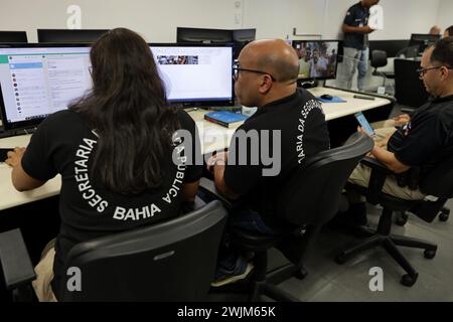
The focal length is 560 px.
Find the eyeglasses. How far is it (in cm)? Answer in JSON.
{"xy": [241, 68], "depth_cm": 209.2}
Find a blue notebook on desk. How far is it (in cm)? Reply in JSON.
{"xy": [224, 118], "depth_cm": 266.1}
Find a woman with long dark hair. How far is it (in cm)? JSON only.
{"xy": [111, 155], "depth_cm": 160.9}
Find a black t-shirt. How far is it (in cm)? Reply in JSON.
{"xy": [89, 194], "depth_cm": 163.4}
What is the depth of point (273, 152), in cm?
190.7
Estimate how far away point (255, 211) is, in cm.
207.3
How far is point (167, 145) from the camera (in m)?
1.69
